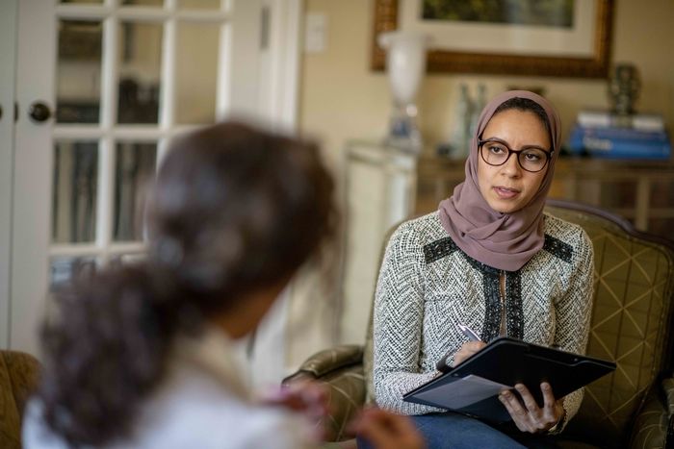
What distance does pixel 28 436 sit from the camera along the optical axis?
1.10m

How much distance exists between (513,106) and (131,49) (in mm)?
1592

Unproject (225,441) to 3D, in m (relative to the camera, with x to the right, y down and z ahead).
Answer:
(-0.11, 0.21, 0.99)

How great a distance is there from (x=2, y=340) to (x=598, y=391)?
1.86 meters

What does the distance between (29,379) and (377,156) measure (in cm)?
184

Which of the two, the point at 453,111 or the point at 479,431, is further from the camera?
the point at 453,111

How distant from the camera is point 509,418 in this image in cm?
198

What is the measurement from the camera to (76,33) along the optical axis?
3184 mm

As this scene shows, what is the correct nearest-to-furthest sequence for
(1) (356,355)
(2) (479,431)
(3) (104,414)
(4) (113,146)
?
(3) (104,414), (2) (479,431), (1) (356,355), (4) (113,146)

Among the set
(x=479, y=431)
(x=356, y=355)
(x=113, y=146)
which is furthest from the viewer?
(x=113, y=146)

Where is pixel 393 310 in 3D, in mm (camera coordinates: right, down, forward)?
(112, 171, 2020)

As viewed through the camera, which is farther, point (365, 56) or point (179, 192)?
point (365, 56)

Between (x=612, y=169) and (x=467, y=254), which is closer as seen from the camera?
(x=467, y=254)

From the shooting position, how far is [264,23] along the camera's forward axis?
11.5 feet

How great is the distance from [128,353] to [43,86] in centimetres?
233

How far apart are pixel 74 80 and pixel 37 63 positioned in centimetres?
13

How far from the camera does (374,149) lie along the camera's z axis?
11.3 feet

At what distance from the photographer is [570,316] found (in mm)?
2111

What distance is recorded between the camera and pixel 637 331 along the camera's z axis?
2.36 metres

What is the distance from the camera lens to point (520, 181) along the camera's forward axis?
2.08 metres

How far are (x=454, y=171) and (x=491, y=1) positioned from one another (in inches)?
33.3

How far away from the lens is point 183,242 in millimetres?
1015

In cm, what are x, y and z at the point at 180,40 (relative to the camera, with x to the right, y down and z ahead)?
(-52, -61, 335)
